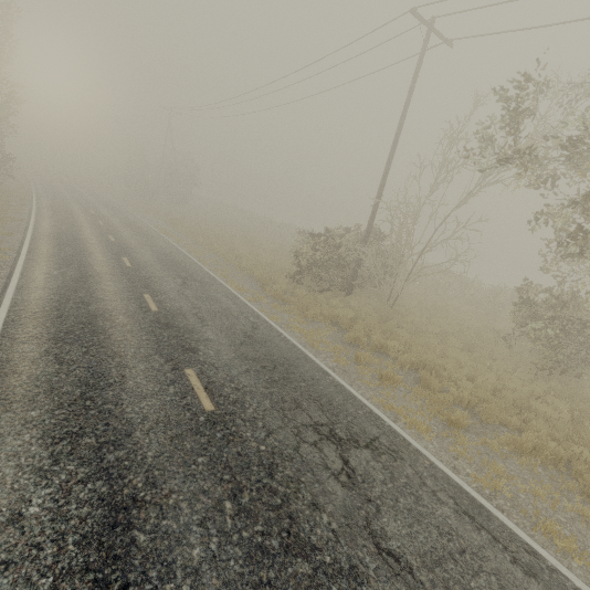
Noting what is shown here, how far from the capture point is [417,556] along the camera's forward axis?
14.9 ft

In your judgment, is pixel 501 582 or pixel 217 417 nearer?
pixel 501 582

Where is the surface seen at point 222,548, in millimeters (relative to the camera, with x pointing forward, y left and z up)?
(4023, 841, -2926)

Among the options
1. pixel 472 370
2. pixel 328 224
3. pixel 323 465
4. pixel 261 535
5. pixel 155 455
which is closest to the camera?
pixel 261 535

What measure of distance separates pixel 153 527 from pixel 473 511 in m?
4.76

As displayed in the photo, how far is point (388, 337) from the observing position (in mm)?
13124

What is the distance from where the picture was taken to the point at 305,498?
498cm

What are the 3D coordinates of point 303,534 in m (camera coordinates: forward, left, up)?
(4.44, -0.10, -3.01)

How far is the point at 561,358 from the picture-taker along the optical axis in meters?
10.9

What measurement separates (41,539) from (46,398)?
2736 millimetres

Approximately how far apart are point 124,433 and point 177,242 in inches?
730

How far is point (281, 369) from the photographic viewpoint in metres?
8.61

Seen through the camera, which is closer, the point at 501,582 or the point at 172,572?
the point at 172,572

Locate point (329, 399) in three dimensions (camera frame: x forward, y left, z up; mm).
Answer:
(7824, -752, -2304)

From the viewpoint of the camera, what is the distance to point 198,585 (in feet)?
11.8

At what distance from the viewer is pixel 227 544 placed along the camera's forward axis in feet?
13.4

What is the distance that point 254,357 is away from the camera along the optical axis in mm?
8887

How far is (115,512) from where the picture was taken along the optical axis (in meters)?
4.16

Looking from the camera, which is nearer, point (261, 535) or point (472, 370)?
point (261, 535)

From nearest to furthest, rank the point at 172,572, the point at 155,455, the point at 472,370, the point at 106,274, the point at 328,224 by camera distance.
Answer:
the point at 172,572, the point at 155,455, the point at 472,370, the point at 106,274, the point at 328,224

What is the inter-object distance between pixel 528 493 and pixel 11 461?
8.43 metres

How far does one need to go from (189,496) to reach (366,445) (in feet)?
10.9

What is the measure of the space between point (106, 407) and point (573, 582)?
7245 millimetres
